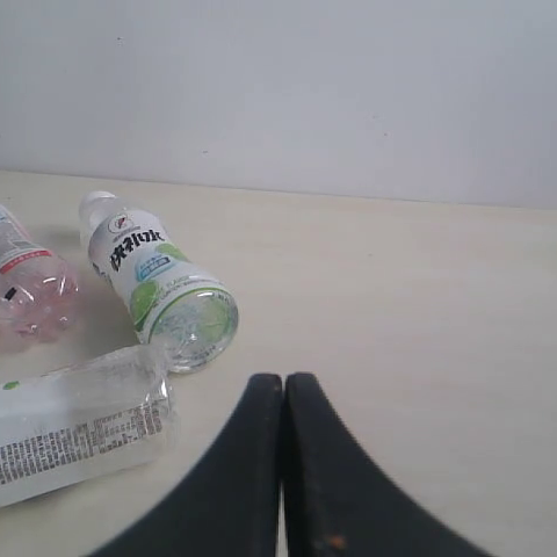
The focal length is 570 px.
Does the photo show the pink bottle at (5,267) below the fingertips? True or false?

False.

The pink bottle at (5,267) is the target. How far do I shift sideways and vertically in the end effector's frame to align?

Shift 18.1 cm left and 7.1 cm down.

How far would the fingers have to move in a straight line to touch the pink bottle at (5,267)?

Looks like 32.5 cm.

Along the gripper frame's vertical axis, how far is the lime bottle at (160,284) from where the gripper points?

It's 8.2 cm down in the gripper's frame.

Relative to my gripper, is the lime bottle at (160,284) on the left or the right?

Left.

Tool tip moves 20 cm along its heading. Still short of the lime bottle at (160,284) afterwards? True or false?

True

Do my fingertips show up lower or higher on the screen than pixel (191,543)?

The fingertips are higher in the 2D image.

